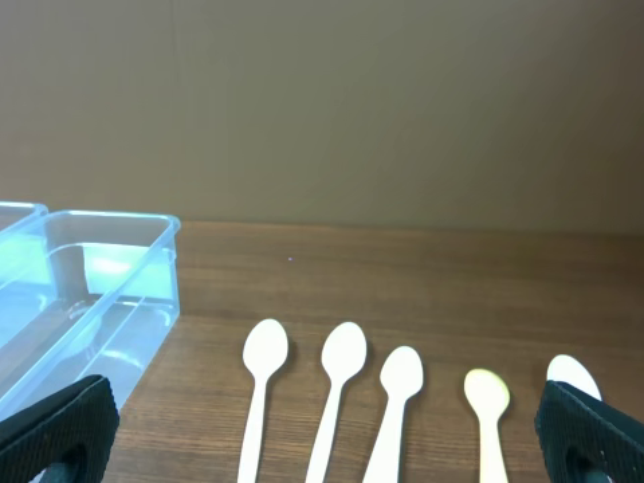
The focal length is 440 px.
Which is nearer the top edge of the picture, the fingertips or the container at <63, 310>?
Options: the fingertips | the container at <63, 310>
the container at <63, 310>
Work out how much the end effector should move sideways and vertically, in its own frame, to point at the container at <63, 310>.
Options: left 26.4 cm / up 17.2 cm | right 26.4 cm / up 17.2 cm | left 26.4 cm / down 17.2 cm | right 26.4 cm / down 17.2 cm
left 26.4 cm / down 17.2 cm
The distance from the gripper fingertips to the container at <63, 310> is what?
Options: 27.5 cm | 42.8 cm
42.8 cm
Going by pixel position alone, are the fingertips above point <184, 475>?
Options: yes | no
yes
